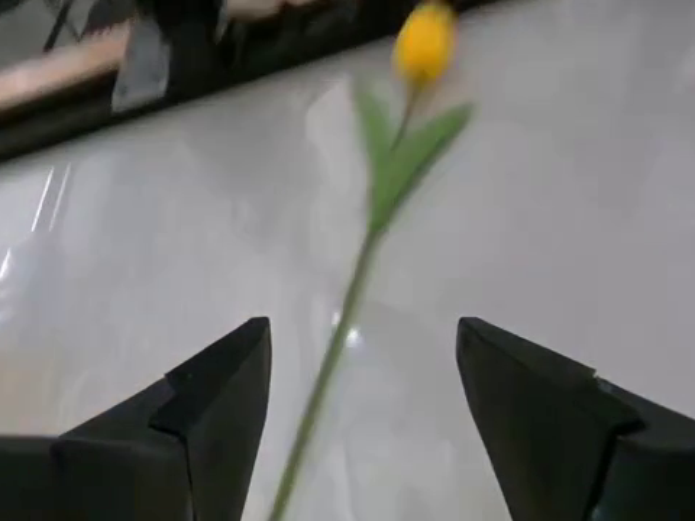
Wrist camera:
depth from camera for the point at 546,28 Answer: Close to 332 millimeters.
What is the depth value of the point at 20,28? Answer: 2945 millimeters, roughly.
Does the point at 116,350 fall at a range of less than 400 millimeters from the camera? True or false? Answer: True
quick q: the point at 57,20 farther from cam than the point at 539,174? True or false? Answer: True
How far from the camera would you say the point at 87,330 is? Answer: Approximately 283 millimeters.
